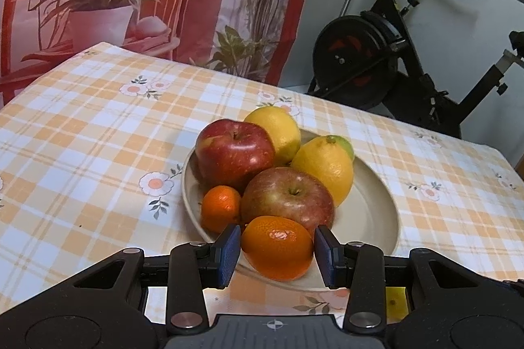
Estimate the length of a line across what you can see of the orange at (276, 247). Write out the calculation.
True span ≈ 3.2 cm
Edge pixels: (270, 279), (282, 218)
Span in the image = √((282 − 270)² + (279 − 218)²) = 62 px
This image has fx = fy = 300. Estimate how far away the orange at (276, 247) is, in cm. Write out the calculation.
Distance = focal length × true span ÷ span in the image = 300 × 3.2 ÷ 62 = 15.5 cm
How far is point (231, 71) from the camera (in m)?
0.884
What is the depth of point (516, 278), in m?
0.262
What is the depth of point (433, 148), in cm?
46.7
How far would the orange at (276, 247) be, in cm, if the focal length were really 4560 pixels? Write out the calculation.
Distance = focal length × true span ÷ span in the image = 4560 × 3.2 ÷ 62 = 235.4 cm
